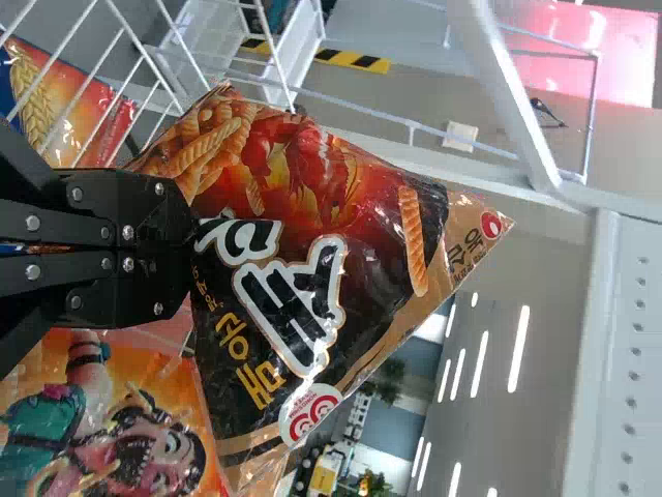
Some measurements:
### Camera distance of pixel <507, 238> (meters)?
It's about 1.48 m away.

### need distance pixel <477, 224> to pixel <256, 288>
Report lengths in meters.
Around 0.10 m.

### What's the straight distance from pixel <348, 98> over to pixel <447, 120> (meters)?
Close to 0.43 m.

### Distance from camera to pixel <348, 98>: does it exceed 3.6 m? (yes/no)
No

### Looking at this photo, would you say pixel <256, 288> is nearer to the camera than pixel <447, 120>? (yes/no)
Yes

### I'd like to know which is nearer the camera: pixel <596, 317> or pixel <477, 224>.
Pixel <477, 224>.

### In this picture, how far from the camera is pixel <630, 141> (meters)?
The camera is 1.51 m from pixel <630, 141>.

